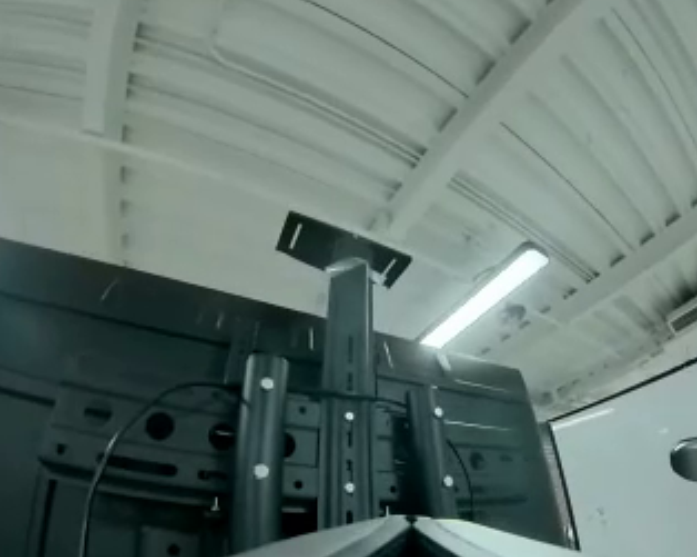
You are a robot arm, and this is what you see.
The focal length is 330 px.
(1) I'm checking: pixel (x=682, y=309) further than 43 in from the camera? Yes or no?
Solution: Yes.
(2) Give me the range from the camera to pixel (x=307, y=74). (Unit: inches) Roughly is fine. Leave out the unit.
Solution: 55
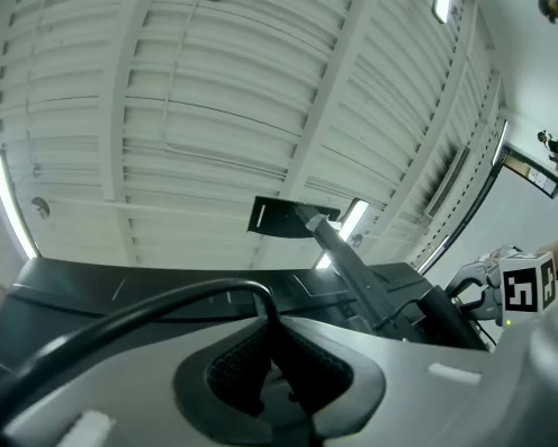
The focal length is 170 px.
(3) I'm checking: pixel (x=396, y=185) further than 40 in from the camera? Yes or no?
Solution: Yes.
(4) Give me the range from the camera to pixel (x=225, y=207). (Unit: inches) Roughly is fine. Leave out the unit.
Solution: 62
